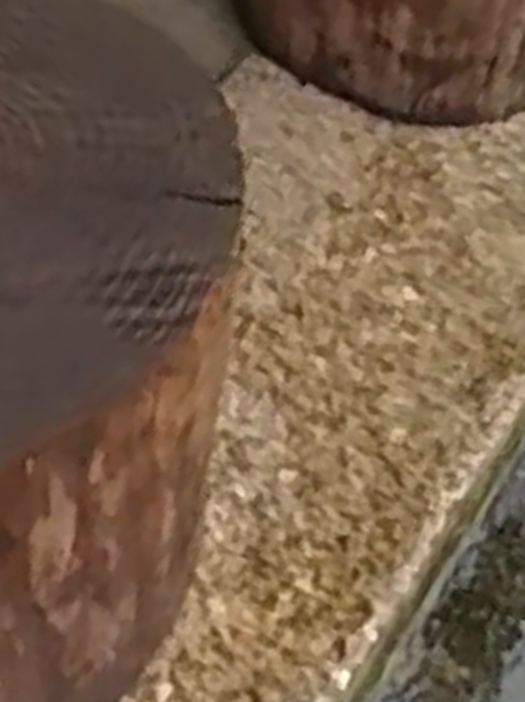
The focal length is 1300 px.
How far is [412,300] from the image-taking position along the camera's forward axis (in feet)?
2.55

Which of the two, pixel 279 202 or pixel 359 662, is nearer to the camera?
pixel 359 662

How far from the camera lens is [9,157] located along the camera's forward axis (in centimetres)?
48.9

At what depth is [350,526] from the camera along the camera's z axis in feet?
2.26

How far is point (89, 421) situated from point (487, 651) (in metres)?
0.41

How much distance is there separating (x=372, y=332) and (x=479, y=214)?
4.72 inches

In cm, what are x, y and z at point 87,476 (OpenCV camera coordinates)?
(-6.0, 4.2, 44.6)

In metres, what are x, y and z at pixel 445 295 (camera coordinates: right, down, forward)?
(0.108, -0.033, 0.784)

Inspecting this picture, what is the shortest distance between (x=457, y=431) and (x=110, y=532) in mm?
293

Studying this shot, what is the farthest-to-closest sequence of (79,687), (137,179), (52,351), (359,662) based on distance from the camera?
(359,662), (79,687), (137,179), (52,351)

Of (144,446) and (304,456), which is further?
(304,456)

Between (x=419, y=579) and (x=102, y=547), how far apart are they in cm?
24.2

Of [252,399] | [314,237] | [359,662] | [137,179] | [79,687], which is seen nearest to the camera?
[137,179]

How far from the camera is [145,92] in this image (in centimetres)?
51.5

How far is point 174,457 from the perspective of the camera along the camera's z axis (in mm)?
500

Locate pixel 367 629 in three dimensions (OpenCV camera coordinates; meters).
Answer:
(0.050, 0.135, 0.663)

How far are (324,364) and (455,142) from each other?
20.3 cm

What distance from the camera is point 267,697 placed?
63.6cm

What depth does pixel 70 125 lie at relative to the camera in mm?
499

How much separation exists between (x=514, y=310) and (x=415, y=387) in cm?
8.3

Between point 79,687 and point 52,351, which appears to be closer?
point 52,351

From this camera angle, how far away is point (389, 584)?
674 millimetres

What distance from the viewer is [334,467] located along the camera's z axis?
0.71 m
